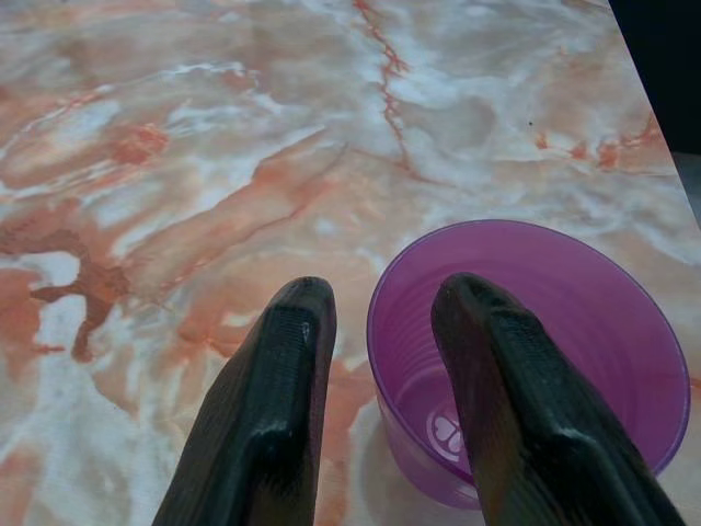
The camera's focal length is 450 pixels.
Tell me whether the surface at (x=195, y=315) is closer to the camera than the surface at (x=73, y=173). True or false? -> True
What's the spatial distance between the surface at (x=334, y=167) and the surface at (x=73, y=173), in inches? -> ~6.4 inches
Pick the nearer of the surface at (x=600, y=336) and the surface at (x=381, y=500). -> The surface at (x=600, y=336)
